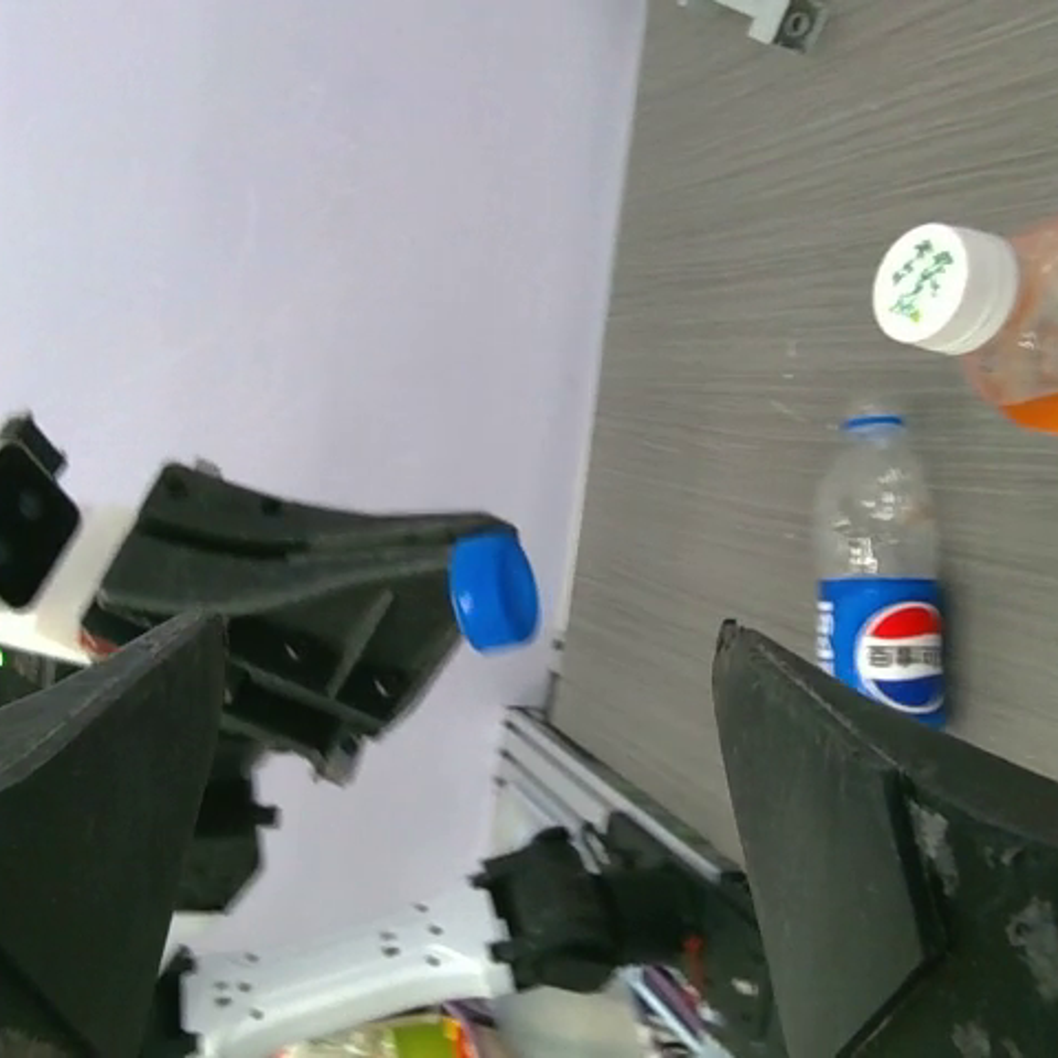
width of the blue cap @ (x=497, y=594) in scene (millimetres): 22
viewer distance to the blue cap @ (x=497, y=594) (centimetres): 23
